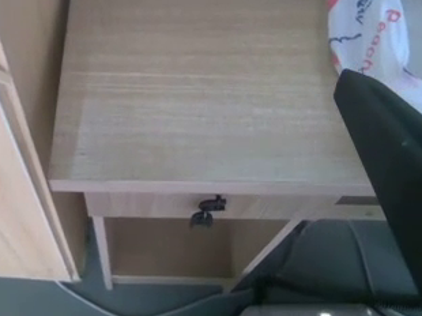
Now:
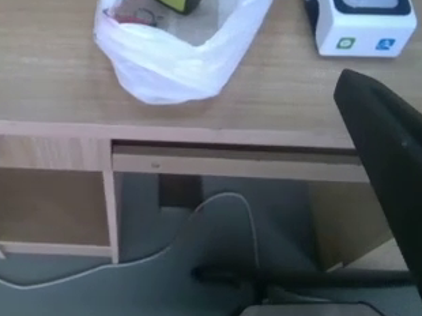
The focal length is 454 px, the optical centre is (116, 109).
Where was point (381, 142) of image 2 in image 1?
on the gripper
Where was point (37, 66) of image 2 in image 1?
[274, 118]
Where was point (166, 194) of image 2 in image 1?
hidden
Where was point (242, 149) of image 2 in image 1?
out of view
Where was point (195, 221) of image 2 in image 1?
[300, 245]
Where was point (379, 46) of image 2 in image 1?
out of view
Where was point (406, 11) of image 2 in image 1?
out of view
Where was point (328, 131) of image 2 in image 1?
out of view
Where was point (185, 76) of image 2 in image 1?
out of view
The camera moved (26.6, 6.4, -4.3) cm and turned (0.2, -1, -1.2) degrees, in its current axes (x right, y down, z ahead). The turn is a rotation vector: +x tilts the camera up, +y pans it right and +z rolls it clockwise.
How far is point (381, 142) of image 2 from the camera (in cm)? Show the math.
Same point in image 1: it moves with the camera, so can't triangulate
Estimated depth ~ 10.7 cm
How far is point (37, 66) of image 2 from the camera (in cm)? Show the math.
Same point in image 1: (274, 118)
Lens distortion: small
With the camera's turn undone = (274, 118) rotated by (-0.2, 1, 1.2) degrees = (283, 123)
Shift in x = 283 - 37 = 246 px
Pixels from centre = 283 - 116 = 167 px
Depth = (focal length * move right - pixels from centre * move ahead) / shift = (454 * 26.6 - 167 * (-4.3)) / 246 = (12076.4 - (-718.1)) / 246 = 12794.5 / 246 = 52.0 cm
